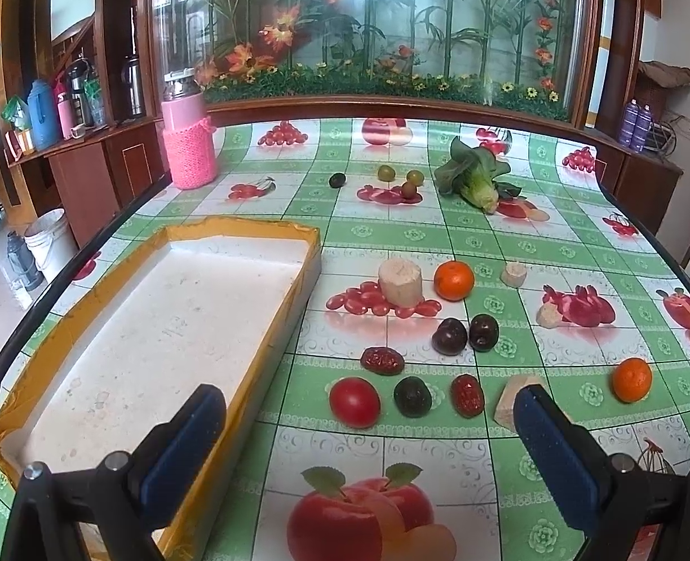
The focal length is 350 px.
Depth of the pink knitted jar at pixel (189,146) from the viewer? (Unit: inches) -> 18 in.
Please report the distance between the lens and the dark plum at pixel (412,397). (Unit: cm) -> 20 cm.
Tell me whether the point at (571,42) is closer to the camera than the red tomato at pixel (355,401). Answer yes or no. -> No.
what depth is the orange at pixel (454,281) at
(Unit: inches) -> 11 in.
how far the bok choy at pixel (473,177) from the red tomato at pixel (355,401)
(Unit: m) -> 0.35 m.
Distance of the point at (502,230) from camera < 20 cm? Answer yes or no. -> No.
